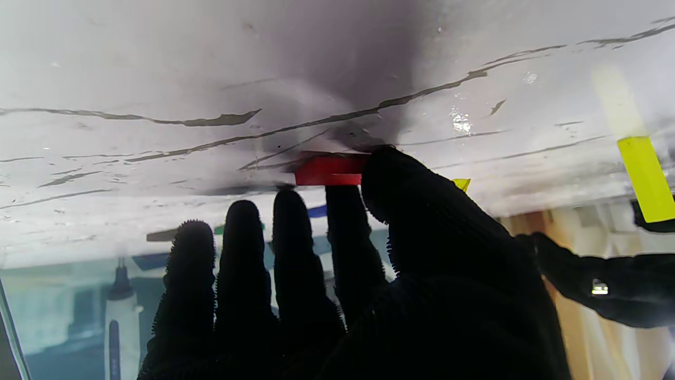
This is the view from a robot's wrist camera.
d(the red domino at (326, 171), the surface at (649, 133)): 17.7 centimetres.
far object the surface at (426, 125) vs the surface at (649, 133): The surface at (649, 133).
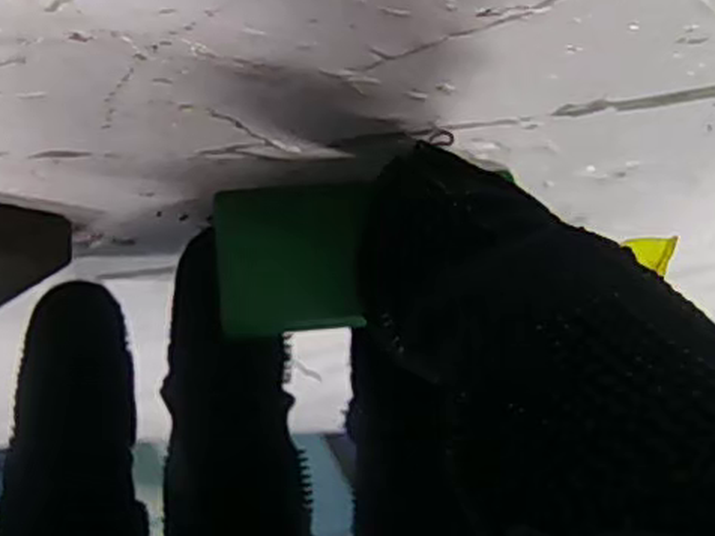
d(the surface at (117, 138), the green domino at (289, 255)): 2.5 centimetres.
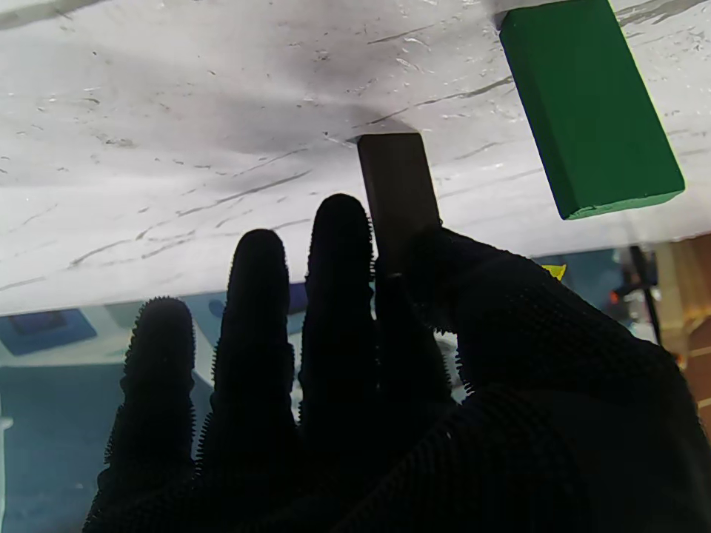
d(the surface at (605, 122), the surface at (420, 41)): 4.0 centimetres.
